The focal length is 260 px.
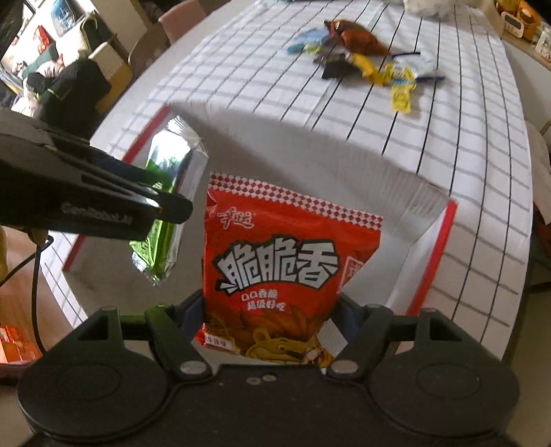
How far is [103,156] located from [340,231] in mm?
158

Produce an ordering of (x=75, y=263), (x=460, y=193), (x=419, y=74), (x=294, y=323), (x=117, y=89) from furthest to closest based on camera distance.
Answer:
(x=117, y=89)
(x=419, y=74)
(x=460, y=193)
(x=75, y=263)
(x=294, y=323)

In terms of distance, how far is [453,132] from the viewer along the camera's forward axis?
264mm

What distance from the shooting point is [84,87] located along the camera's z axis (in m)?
1.169

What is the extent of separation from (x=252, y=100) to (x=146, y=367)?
1.243ft

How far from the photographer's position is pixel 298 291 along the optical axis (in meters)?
0.112

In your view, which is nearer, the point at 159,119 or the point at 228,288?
the point at 228,288

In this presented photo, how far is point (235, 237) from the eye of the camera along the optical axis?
113 mm

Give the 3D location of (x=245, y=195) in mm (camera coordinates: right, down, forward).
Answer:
(-11, -17, 114)

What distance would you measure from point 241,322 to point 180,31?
907 mm

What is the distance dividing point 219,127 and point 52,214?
0.197 meters

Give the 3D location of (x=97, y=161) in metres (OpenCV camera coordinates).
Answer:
(-0.118, -0.049, 0.140)

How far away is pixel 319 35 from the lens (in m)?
0.354

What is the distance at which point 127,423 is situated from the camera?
0.034 m

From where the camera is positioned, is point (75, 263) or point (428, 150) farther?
point (428, 150)

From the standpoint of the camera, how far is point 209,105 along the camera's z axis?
0.210m

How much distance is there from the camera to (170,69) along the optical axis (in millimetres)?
445

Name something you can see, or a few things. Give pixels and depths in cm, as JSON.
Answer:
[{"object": "box", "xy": [430, 254], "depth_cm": 13.7}, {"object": "red snack bag", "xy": [286, 268], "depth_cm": 11.2}, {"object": "dark bag", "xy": [72, 93], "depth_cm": 110.4}]
